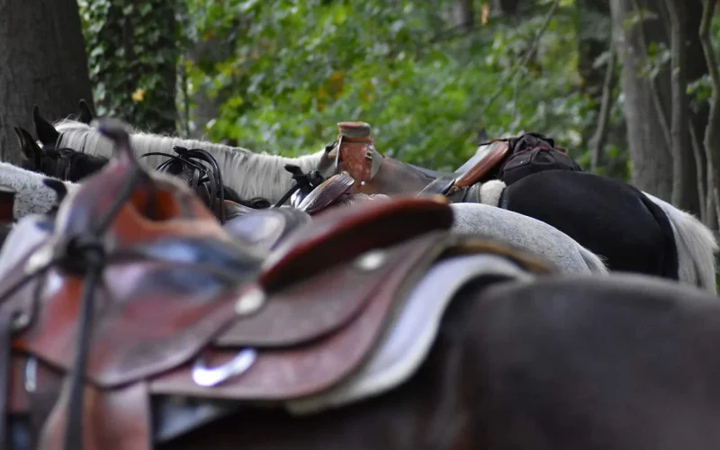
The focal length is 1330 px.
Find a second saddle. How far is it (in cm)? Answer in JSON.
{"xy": [434, 182], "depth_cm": 389.4}
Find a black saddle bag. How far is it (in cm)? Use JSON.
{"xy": [534, 157], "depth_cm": 399.7}
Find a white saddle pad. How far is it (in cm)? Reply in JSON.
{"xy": [409, 331], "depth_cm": 196.0}
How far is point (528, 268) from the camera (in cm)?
204.5
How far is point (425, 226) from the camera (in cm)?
208.7
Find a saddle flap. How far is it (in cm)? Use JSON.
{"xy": [326, 348], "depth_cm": 197.6}
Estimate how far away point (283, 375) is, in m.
1.98
